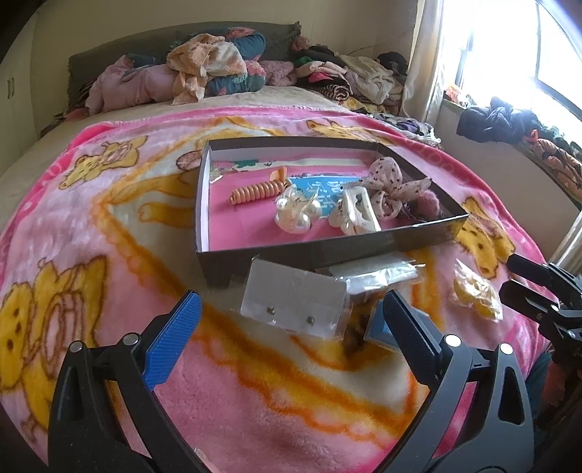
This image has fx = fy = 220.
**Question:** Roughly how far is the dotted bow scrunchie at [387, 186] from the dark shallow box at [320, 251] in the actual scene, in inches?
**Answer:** 6.2

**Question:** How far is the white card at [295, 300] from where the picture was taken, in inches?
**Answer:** 5.4

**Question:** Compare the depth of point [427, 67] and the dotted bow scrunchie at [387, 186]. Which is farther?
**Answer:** point [427, 67]

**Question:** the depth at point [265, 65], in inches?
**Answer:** 51.6

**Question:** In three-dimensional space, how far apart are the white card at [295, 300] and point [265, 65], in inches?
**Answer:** 68.4

